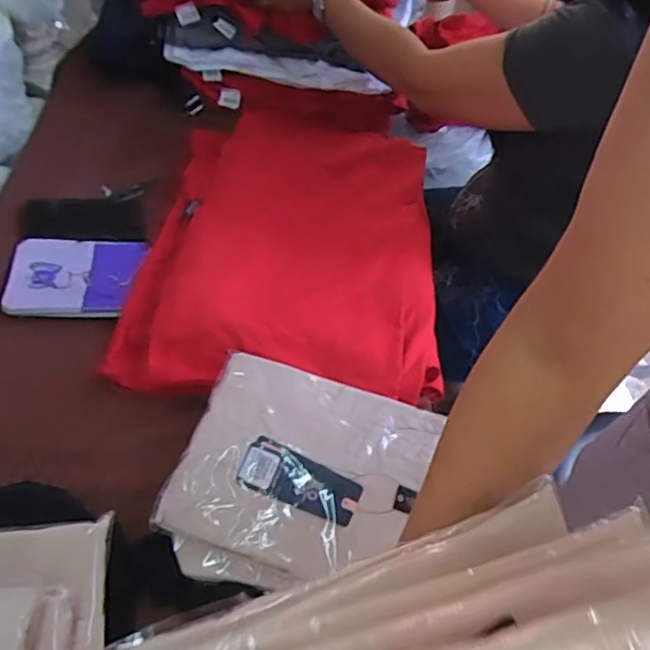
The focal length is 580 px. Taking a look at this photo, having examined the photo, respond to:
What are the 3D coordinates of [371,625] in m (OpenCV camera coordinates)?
(0.022, 0.142, 0.277)

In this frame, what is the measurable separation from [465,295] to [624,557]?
0.61 metres

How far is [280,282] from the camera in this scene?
2.531 feet

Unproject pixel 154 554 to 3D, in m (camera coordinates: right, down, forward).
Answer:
(-0.171, 0.230, 0.587)

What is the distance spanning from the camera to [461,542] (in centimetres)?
33.8

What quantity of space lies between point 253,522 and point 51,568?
178mm

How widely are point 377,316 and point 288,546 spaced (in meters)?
0.31

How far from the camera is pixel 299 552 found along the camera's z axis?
55.8 centimetres

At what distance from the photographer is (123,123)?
95.6 centimetres

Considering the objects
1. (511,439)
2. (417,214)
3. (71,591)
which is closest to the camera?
(511,439)

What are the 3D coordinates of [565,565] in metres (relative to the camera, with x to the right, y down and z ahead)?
(0.125, 0.125, 0.303)

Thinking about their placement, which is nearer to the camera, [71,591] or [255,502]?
[71,591]

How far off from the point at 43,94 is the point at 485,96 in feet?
2.72

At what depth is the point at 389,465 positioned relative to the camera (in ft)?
1.99

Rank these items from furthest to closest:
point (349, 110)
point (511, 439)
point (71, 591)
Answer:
1. point (349, 110)
2. point (71, 591)
3. point (511, 439)

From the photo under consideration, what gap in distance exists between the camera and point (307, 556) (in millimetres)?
557

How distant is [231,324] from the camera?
2.321ft

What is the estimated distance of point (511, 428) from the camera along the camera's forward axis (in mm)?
359

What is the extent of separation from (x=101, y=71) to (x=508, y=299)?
2.547ft

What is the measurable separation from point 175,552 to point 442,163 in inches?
34.80

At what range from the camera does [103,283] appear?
0.75 m

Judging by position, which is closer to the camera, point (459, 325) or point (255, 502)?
point (255, 502)

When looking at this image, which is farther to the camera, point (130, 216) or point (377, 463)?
point (130, 216)
